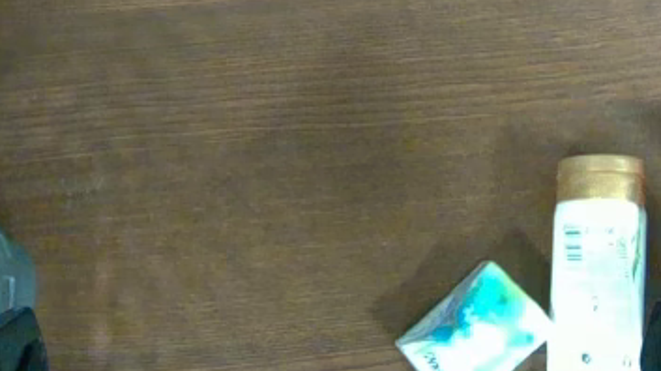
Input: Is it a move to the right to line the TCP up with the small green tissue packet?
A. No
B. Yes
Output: B. Yes
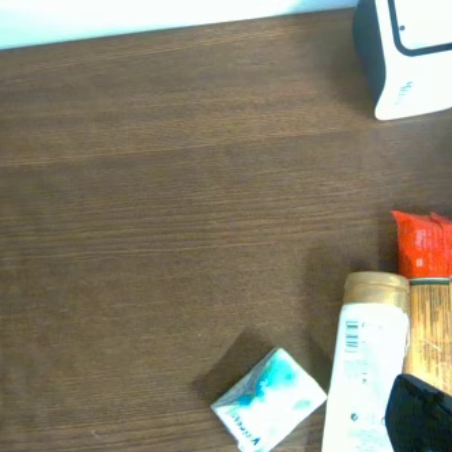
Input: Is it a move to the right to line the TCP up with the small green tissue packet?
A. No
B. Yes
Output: B. Yes
